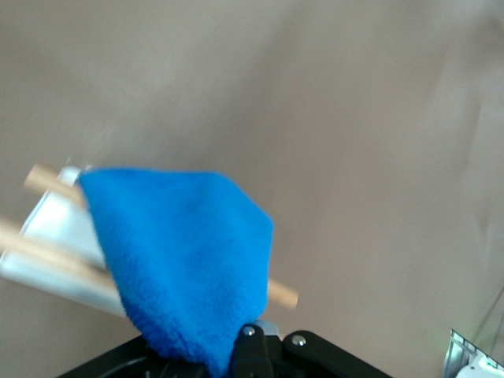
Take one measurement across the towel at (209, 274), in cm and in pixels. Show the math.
True span ≈ 7.4 cm
Endpoints: (110, 270), (267, 277)
Span in pixels = √((267 - 110)² + (277 - 270)²) = 157 px
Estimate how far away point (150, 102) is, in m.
0.356
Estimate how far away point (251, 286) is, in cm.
14.4
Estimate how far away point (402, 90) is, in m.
0.587
